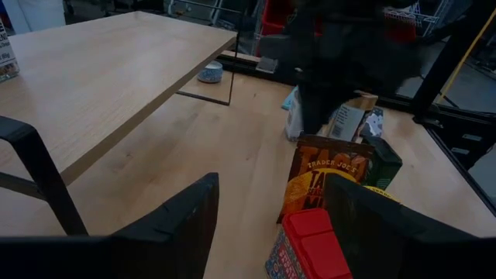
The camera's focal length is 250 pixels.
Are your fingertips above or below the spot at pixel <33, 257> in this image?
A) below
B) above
B)
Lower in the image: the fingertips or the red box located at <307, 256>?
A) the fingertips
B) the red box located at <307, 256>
B)
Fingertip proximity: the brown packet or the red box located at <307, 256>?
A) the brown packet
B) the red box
B)
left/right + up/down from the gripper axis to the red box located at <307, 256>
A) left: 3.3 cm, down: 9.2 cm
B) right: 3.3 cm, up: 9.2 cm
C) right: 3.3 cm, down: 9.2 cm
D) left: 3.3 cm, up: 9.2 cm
C)
